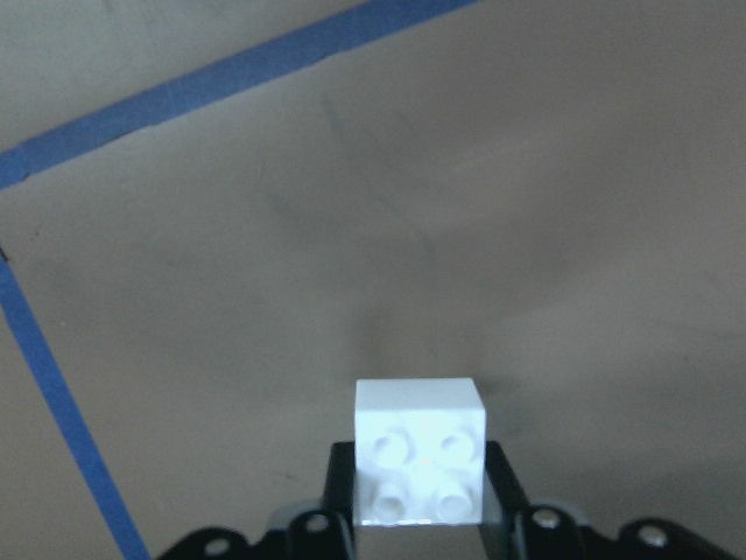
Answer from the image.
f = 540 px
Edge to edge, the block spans 3.2 centimeters.
